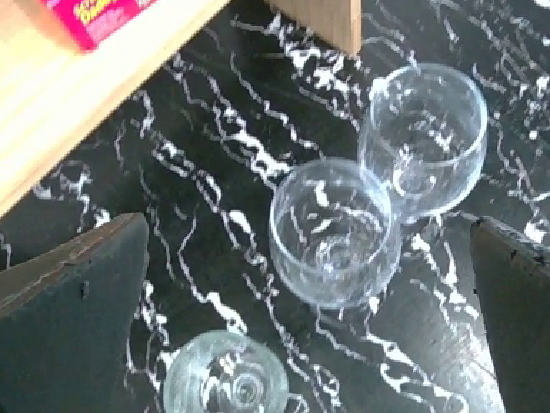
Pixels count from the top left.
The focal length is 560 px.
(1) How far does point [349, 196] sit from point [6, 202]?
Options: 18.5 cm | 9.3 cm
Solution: 18.5 cm
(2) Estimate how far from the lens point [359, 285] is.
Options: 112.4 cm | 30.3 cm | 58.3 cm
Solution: 30.3 cm
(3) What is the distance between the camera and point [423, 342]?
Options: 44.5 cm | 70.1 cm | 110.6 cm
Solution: 44.5 cm
